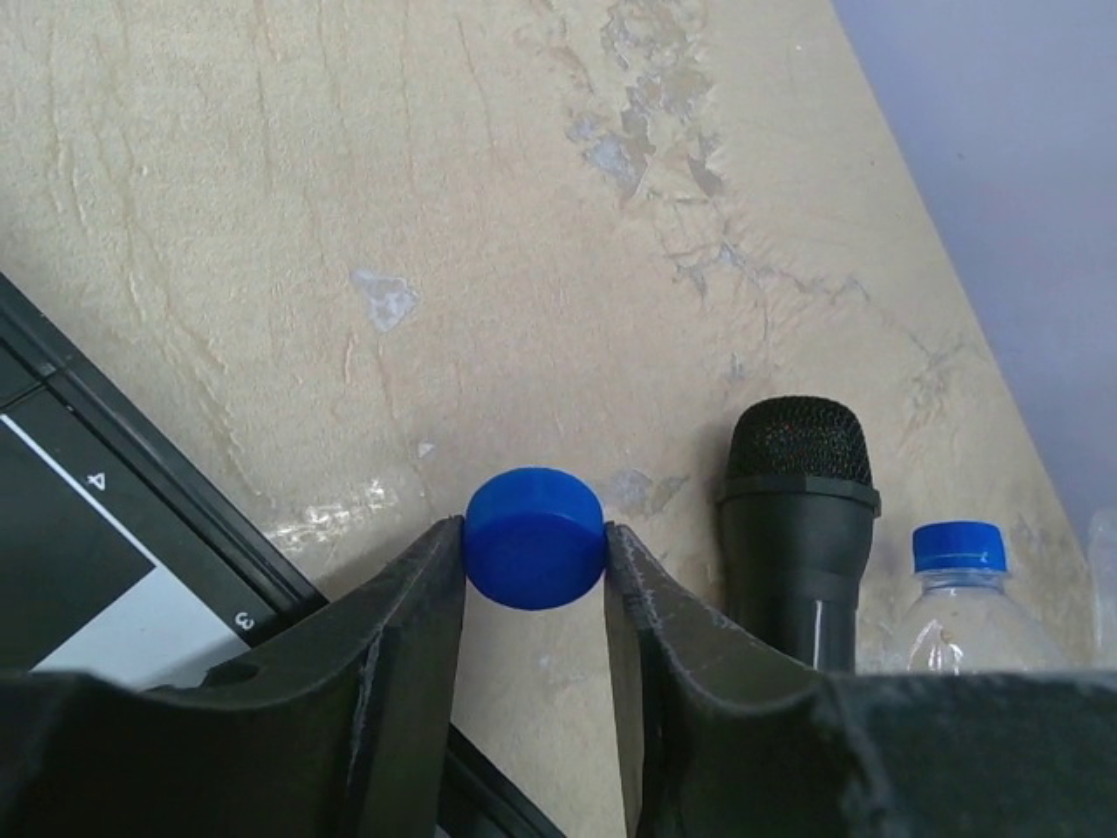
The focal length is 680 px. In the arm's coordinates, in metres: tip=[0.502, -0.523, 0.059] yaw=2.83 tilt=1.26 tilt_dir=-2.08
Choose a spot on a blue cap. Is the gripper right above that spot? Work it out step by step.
Blue cap: pixel (533, 519)
Where the gripper would land: (532, 536)
Gap right in the picture ≈ -0.009 m
Gap up in the picture ≈ 0.000 m
Picture right, in the arm's axes = (cos(yaw), sin(yaw)) = (cos(2.83), sin(2.83)) = (-0.952, 0.307)
Picture up, in the arm's axes = (-sin(yaw), cos(yaw)) = (-0.307, -0.952)
Move = gap right × picture right + gap up × picture up = -0.009 × (-0.952, 0.307) + 0.000 × (-0.307, -0.952) = (0.009, -0.003) m
New position = tip + move = (0.502, -0.523) + (0.009, -0.003) = (0.511, -0.526) m
Length of the move = √(0.009² + (-0.003)²) = 0.009 m
Lined up (within 0.02 m)? 0.009 < 0.02, so yes
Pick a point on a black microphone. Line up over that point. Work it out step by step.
Black microphone: pixel (800, 501)
Where the gripper would land: (532, 536)
Gap right in the picture ≈ 0.086 m
Gap up in the picture ≈ 0.019 m
Picture right, in the arm's axes = (cos(yaw), sin(yaw)) = (cos(2.83), sin(2.83)) = (-0.952, 0.307)
Picture up, in the arm's axes = (-sin(yaw), cos(yaw)) = (-0.307, -0.952)
Move = gap right × picture right + gap up × picture up = 0.086 × (-0.952, 0.307) + 0.019 × (-0.307, -0.952) = (-0.088, 0.008) m
New position = tip + move = (0.502, -0.523) + (-0.088, 0.008) = (0.414, -0.515) m
Length of the move = √((-0.088)² + 0.008²) = 0.088 m
Lined up before moving (within 0.02 m)? 0.088 ≥ 0.02, so no
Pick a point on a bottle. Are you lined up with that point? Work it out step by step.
Bottle: pixel (964, 627)
Where the gripper would land: (532, 536)
Gap right in the picture ≈ 0.183 m
Gap up in the picture ≈ -0.011 m
Picture right, in the arm's axes = (cos(yaw), sin(yaw)) = (cos(2.83), sin(2.83)) = (-0.952, 0.307)
Picture up, in the arm's axes = (-sin(yaw), cos(yaw)) = (-0.307, -0.952)
Move = gap right × picture right + gap up × picture up = 0.183 × (-0.952, 0.307) + (-0.011) × (-0.307, -0.952) = (-0.171, 0.067) m
New position = tip + move = (0.502, -0.523) + (-0.171, 0.067) = (0.331, -0.456) m
Length of the move = √((-0.171)² + 0.067²) = 0.184 m
Lined up (within 0.02 m)? 0.184 ≥ 0.02, so no
